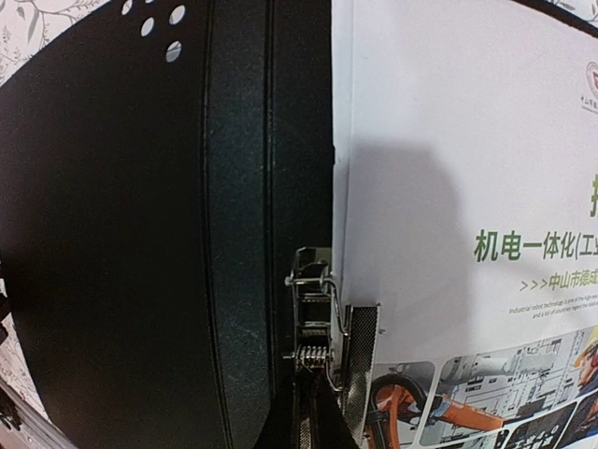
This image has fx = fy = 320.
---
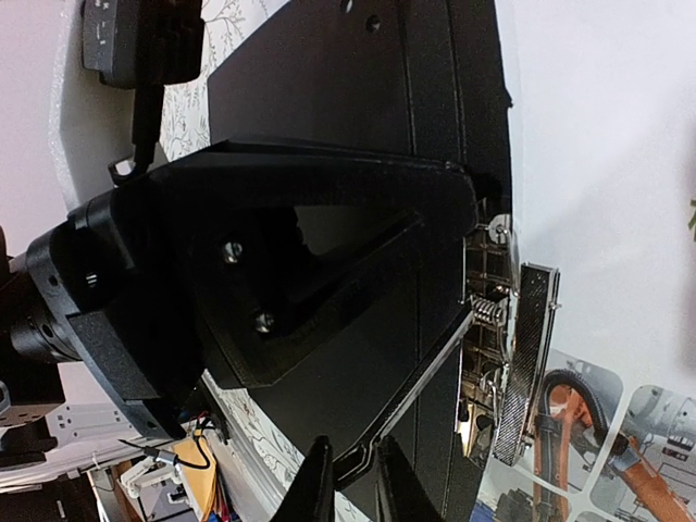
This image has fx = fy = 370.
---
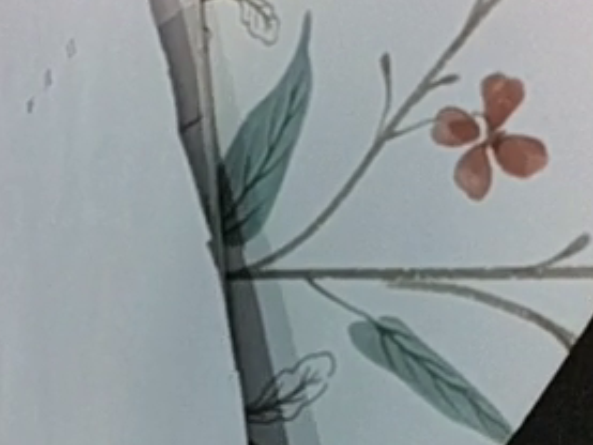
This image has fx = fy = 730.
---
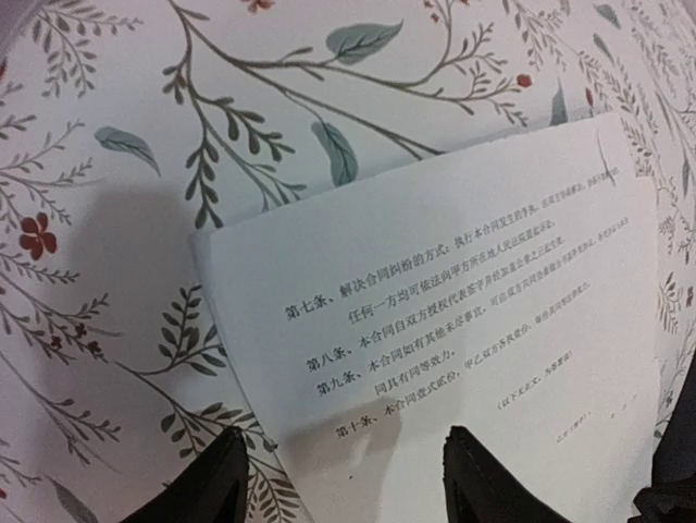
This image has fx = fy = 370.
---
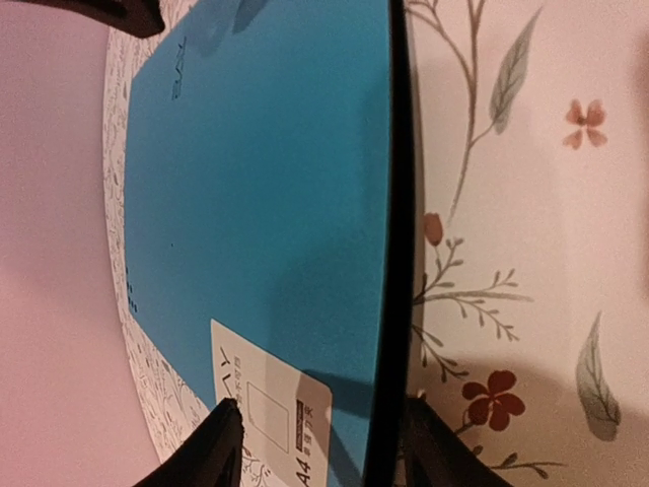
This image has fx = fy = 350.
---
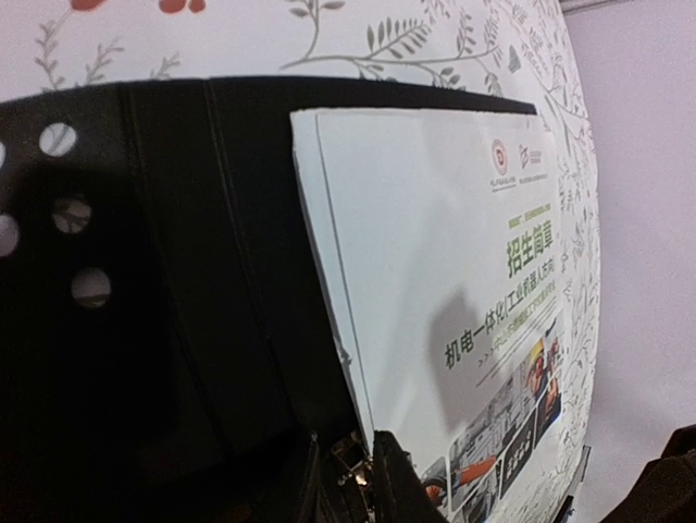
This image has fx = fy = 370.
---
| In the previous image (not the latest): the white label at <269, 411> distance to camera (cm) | 12.0 |
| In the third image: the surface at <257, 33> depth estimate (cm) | 10.7 |
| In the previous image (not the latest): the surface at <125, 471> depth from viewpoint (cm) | 50.3 |
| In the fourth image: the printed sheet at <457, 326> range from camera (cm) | 12.3 |
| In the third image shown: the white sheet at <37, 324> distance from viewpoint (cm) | 14.0 |
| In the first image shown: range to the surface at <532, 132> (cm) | 12.4 |
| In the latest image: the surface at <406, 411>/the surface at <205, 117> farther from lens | surface at <406, 411> |
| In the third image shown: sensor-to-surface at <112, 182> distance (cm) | 12.5 |
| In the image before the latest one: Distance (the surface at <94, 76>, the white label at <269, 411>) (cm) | 61.4 |
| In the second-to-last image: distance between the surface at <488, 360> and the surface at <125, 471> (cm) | 74.6 |
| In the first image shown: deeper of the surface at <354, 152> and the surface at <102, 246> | surface at <102, 246> |
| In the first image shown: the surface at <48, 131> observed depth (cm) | 18.4 |
